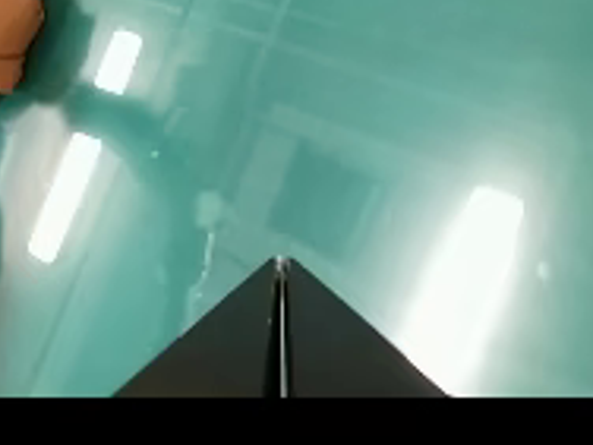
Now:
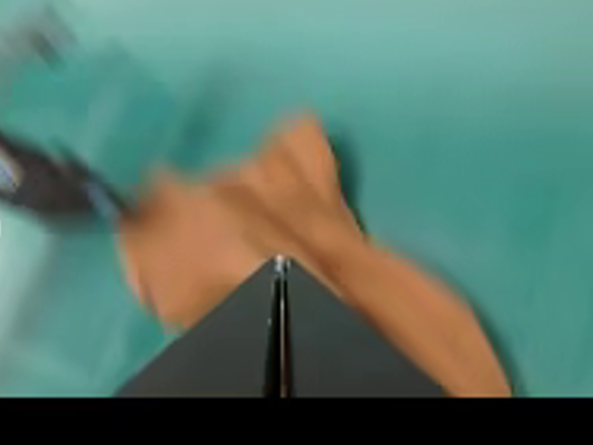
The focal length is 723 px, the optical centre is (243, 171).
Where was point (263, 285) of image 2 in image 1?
on the gripper
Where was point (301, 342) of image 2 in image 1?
on the gripper
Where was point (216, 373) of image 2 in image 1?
on the gripper
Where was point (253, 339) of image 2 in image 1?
on the gripper
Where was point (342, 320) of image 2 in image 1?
on the gripper
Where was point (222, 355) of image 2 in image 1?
on the gripper
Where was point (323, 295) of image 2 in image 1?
on the gripper
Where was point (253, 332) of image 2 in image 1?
on the gripper
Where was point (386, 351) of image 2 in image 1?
on the gripper
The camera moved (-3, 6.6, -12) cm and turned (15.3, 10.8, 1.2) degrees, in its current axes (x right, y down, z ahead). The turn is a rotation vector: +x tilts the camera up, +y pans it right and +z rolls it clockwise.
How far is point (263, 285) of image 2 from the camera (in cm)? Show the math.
Same point in image 1: it moves with the camera, so can't triangulate
Estimated depth ≈ 14.8 cm
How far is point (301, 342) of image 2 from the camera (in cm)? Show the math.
Same point in image 1: it moves with the camera, so can't triangulate
Estimated depth ≈ 12.1 cm
